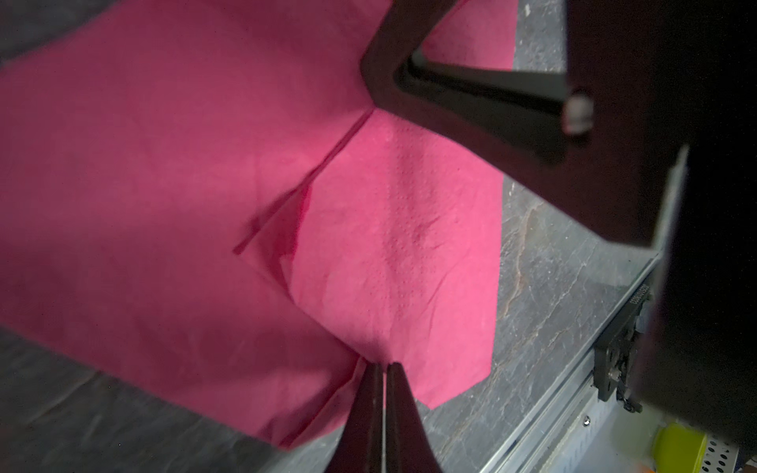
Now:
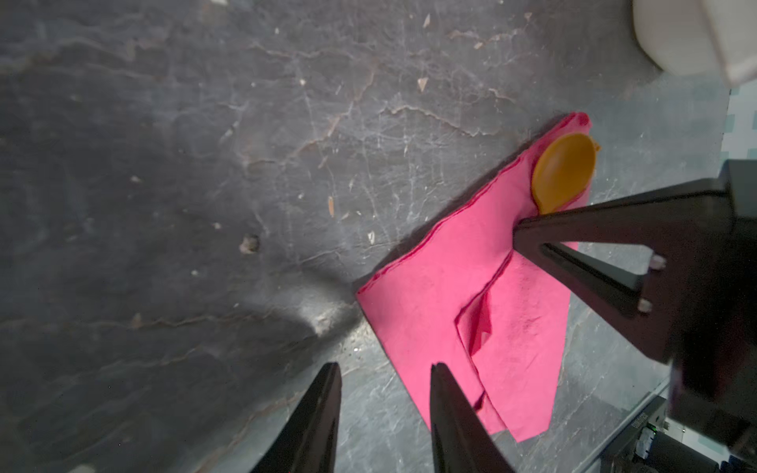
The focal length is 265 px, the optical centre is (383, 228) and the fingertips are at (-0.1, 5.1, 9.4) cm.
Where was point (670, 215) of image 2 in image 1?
out of view
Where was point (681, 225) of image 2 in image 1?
out of view
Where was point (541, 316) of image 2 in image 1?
[441, 215]
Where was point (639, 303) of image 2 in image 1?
[567, 115]
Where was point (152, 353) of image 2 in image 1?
out of view
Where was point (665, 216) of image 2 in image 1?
out of view
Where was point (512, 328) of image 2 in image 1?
[393, 244]
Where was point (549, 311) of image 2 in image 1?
[454, 204]
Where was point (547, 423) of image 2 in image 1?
[486, 367]
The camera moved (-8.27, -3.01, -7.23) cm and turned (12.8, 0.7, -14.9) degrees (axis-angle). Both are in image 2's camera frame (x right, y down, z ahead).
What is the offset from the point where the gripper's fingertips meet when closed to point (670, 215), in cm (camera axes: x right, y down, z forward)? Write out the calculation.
In image 1: out of view, so can't triangulate
Depth ≈ 10.1 cm
Right of the camera = (x − centre x) × depth ÷ focal length = (670 − 383) × 10.1 ÷ 265 = 10.9 cm
Down from the camera = (y − centre y) × depth ÷ focal length = (215 − 228) × 10.1 ÷ 265 = -0.5 cm
From the fingertips = (right, down, depth) − fingertips = (10.9, -0.5, 10.1) − (-0.1, 5.1, 9.4) = (11.0, -5.6, 0.7) cm
Would the fingertips close on that exact spot? no
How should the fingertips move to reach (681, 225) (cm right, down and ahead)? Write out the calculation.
In image 1: out of view, so can't triangulate
Depth ≈ 9.6 cm
Right of the camera = (x − centre x) × depth ÷ focal length = (681 − 383) × 9.6 ÷ 265 = 10.8 cm
Down from the camera = (y − centre y) × depth ÷ focal length = (225 − 228) × 9.6 ÷ 265 = -0.1 cm
From the fingertips = (right, down, depth) − fingertips = (10.8, -0.1, 9.6) − (-0.1, 5.1, 9.4) = (10.9, -5.2, 0.2) cm
Would the fingertips close on that exact spot? no
